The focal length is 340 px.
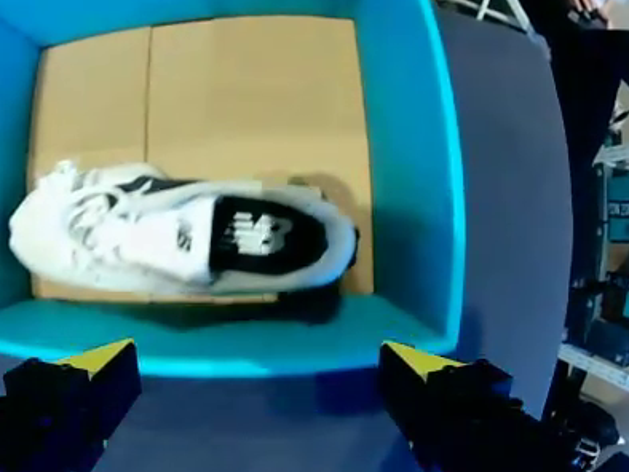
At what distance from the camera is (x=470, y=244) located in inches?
13.38

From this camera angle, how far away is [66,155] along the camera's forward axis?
0.849ft

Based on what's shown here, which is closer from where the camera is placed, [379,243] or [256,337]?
[256,337]

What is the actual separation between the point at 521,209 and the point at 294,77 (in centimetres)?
30.0

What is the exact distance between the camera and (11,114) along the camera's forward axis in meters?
0.215

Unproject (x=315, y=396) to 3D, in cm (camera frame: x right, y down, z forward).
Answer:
(0.6, 16.4, 31.8)

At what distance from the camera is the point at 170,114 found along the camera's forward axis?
0.277 metres

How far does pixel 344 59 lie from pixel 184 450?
0.449 metres

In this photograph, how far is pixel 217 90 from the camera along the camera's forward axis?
0.930 ft

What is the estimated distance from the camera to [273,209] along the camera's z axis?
8.24 inches

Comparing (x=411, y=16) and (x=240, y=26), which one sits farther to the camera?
(x=240, y=26)

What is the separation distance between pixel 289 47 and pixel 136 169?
188 mm

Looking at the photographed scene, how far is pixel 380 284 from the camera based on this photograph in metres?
0.302

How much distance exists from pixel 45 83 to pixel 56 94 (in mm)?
25

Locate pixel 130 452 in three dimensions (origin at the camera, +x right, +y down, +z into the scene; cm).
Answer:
(-20.1, 25.7, 28.8)

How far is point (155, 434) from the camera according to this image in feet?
0.958

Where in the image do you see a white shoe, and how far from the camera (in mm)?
(190,232), 186 mm

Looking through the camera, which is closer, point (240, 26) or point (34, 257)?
point (34, 257)
